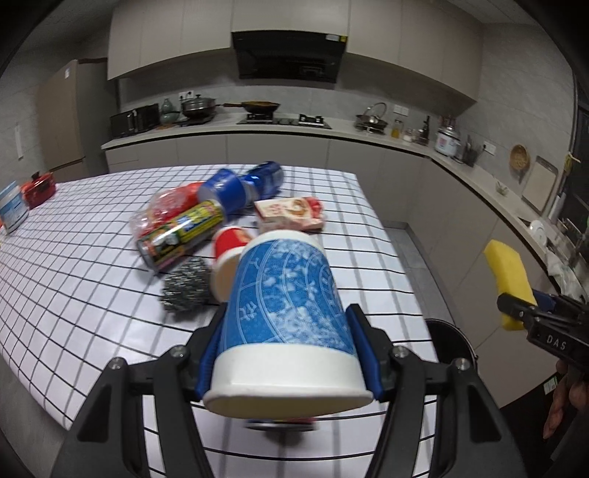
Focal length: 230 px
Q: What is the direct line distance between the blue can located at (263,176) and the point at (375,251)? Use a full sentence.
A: The distance separating the blue can located at (263,176) and the point at (375,251) is roughly 23.3 centimetres.
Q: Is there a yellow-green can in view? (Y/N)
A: Y.
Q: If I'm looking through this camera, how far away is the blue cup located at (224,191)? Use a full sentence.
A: Measured from the camera, the blue cup located at (224,191) is 33.3 centimetres away.
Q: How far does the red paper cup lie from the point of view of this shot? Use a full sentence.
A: The camera sees the red paper cup at a depth of 20.6 centimetres.
